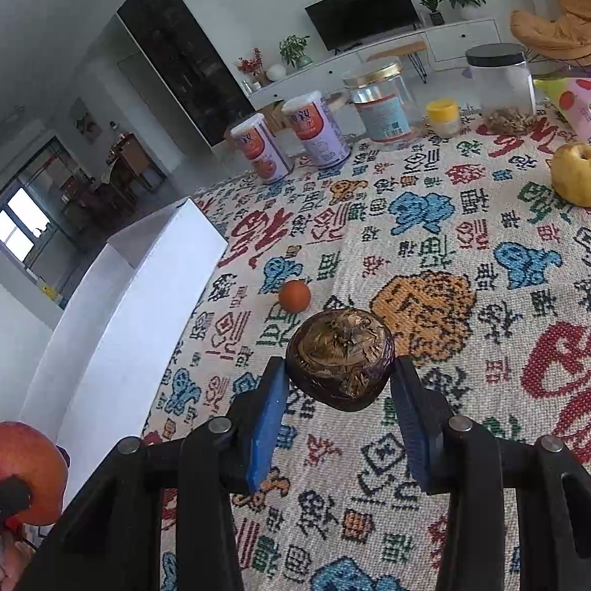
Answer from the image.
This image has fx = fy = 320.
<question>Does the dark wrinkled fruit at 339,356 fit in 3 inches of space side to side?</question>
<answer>Yes.</answer>
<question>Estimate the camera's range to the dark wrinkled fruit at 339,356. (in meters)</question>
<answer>Approximately 0.105 meters.</answer>
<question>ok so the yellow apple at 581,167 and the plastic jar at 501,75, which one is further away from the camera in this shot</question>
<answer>The plastic jar.</answer>
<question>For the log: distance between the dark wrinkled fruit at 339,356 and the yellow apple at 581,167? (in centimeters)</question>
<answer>Approximately 27.0 centimeters.</answer>
